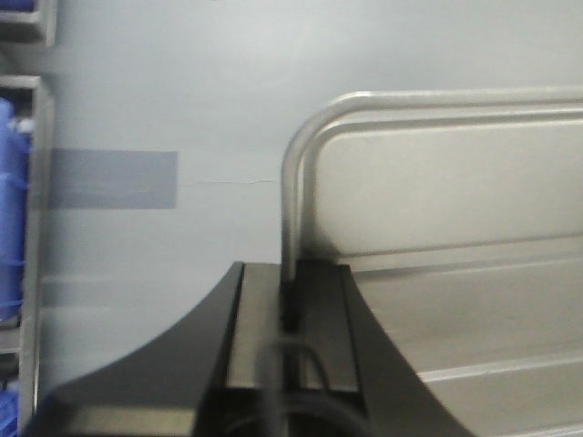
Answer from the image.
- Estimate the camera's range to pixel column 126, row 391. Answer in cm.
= 6.2
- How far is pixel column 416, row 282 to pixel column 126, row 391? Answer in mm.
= 109
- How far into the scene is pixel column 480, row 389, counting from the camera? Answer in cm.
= 17.4
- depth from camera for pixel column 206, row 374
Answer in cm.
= 6.7
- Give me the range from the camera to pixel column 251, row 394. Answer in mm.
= 77
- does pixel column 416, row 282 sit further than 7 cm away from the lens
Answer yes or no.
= Yes
